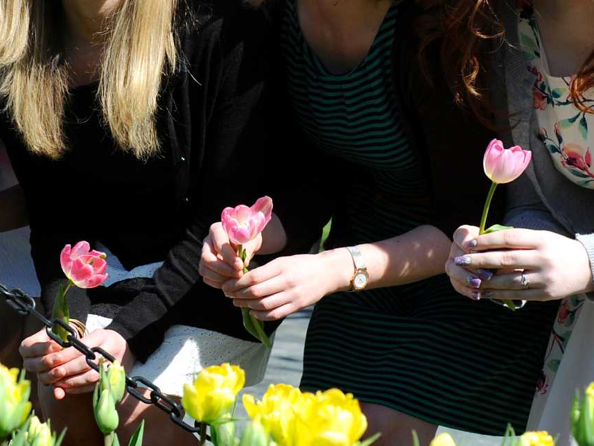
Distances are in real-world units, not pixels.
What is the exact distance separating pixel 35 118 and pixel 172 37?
282 mm

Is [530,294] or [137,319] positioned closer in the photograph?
[530,294]

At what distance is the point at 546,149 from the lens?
213cm

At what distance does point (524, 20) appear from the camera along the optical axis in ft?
6.94

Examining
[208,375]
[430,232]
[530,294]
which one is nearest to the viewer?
[208,375]

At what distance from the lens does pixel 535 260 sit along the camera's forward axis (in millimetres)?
1823

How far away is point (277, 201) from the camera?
2.33 meters

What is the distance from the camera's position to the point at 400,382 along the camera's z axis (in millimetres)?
2206

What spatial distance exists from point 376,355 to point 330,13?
0.60 m

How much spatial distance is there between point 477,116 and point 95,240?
2.52 feet

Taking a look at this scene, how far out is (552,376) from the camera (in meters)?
2.16

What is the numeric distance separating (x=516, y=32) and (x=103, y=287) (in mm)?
860

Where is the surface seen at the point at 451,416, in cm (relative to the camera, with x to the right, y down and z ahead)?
(25, 32, 217)

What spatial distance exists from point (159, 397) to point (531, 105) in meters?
0.81

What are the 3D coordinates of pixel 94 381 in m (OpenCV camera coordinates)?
(-0.33, 0.25, 2.07)

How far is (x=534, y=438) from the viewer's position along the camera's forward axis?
47.5 inches

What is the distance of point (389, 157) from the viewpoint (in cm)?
225

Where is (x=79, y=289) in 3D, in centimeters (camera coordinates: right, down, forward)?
(-40, 12, 235)

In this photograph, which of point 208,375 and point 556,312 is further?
point 556,312

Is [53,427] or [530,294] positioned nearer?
[530,294]

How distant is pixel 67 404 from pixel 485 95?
874 mm

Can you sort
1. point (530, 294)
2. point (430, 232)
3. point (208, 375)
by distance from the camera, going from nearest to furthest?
1. point (208, 375)
2. point (530, 294)
3. point (430, 232)

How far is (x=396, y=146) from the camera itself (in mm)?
2225
